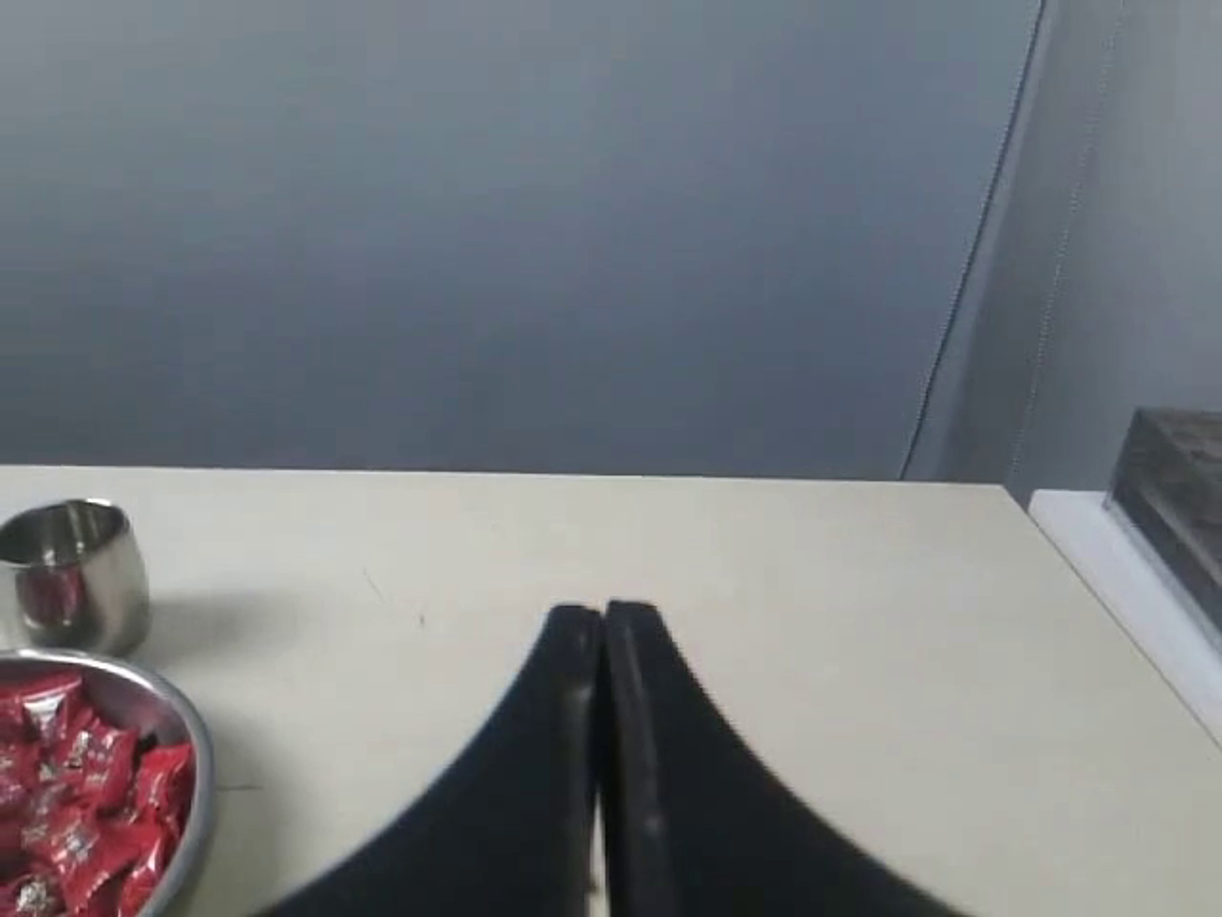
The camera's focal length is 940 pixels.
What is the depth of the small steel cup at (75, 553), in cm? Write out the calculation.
True size ≈ 8.4 cm
Edge pixels: (75, 501), (75, 648)
Size in the image = 648 - 501 = 147 px
Depth = focal length × true size / size in the image = 940 × 8.4 / 147 = 53.7 cm
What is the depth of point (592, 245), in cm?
90.8
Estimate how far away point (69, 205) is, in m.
0.855
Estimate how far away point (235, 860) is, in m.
0.427
